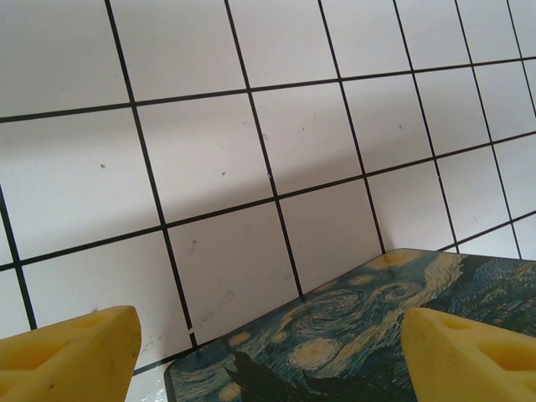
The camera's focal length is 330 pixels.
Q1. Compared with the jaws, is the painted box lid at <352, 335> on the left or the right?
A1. Right, I think.

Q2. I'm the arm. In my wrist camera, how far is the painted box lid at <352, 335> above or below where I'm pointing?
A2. Go 93 mm down.

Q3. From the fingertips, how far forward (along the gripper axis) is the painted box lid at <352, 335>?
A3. Close to 79 mm.

